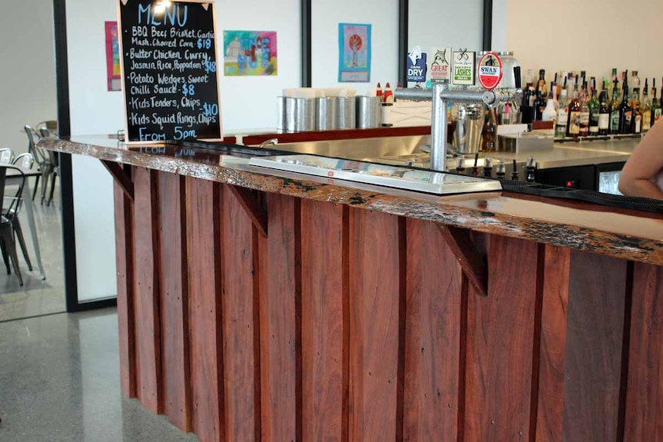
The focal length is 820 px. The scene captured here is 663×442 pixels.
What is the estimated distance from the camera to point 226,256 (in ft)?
10.2

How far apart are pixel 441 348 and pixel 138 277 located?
182 cm

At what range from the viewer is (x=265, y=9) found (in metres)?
5.56

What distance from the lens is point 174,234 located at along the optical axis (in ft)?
11.0

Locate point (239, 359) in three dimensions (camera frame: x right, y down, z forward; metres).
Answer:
(-0.34, 0.52, 3.08)

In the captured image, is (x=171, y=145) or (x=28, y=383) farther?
(x=28, y=383)

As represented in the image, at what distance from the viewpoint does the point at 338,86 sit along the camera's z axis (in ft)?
19.5

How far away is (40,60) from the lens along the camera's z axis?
5.06 meters

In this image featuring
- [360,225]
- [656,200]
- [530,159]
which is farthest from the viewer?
[530,159]

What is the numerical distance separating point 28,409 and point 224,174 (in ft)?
6.28

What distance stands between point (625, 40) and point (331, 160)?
5.09 m

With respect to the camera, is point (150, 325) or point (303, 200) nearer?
point (303, 200)

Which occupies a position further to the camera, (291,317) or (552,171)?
(552,171)

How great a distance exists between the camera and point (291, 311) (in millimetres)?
2754

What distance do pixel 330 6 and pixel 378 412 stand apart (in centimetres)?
394

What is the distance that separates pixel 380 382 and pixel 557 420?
62cm

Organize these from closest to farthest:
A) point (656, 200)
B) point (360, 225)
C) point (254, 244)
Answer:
point (656, 200) → point (360, 225) → point (254, 244)

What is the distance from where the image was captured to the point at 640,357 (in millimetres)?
1796

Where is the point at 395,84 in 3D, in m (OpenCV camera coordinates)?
(0.49, -1.04, 6.28)

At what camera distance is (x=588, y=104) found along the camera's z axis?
6320 millimetres

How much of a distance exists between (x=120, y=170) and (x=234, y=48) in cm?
211

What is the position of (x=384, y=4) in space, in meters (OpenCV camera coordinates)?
(0.39, -1.60, 6.07)

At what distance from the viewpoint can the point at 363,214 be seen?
2439 millimetres
